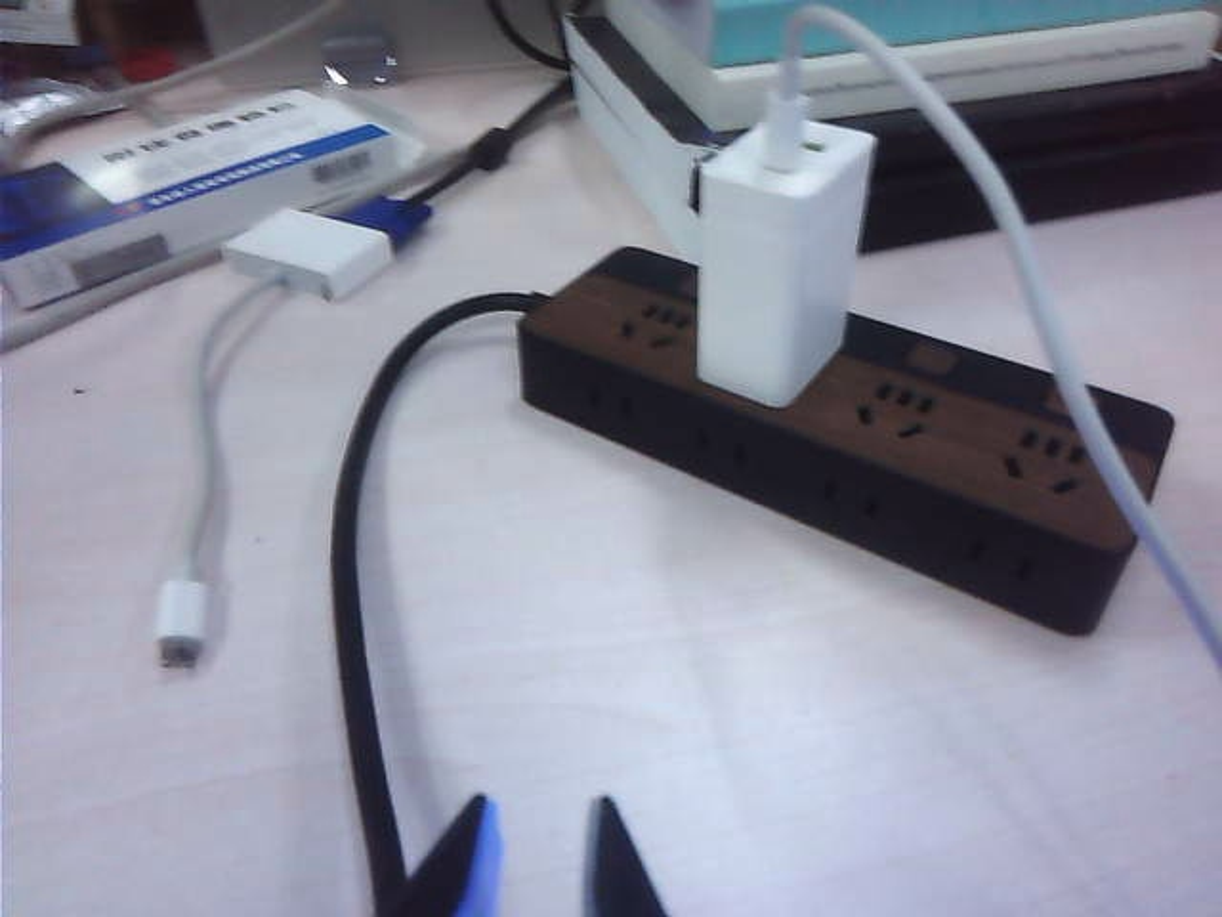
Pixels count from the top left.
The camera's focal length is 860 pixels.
Along whichever side is longest, how long is the charger @ <783, 258>?
a. 16 cm
b. 8 cm
b
